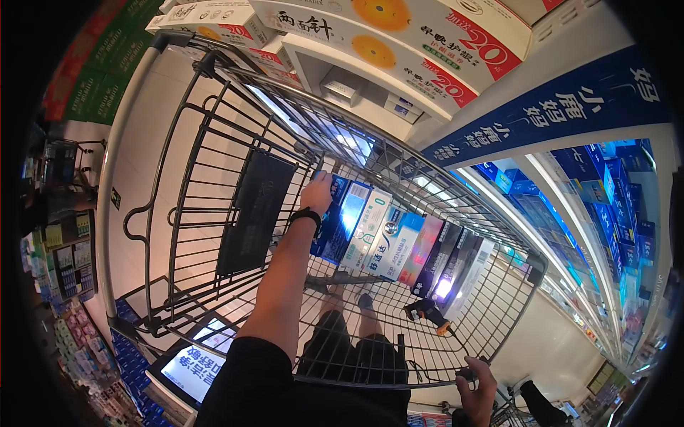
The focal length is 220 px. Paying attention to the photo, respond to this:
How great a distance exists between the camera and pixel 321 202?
482 millimetres

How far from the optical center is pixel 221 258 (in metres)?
0.371

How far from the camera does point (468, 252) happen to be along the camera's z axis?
543mm

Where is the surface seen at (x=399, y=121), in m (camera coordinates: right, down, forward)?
(0.080, -0.172, 0.345)

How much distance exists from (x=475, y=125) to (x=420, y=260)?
0.442 metres

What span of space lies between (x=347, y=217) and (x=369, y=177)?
164mm

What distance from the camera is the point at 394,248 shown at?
572 millimetres

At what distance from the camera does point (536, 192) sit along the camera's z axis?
0.335 m

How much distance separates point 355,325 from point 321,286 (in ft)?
1.458

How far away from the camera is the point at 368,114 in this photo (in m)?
0.336

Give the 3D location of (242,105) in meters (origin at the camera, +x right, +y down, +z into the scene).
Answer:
(-0.642, -0.673, 1.025)

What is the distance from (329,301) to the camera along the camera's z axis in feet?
2.009

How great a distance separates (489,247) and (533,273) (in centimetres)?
14.9

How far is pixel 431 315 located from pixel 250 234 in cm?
53.5

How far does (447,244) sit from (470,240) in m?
0.074

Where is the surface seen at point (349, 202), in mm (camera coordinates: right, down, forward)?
(-8, -48, 572)

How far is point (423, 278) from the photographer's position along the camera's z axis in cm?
56.2

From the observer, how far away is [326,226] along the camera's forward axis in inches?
22.94
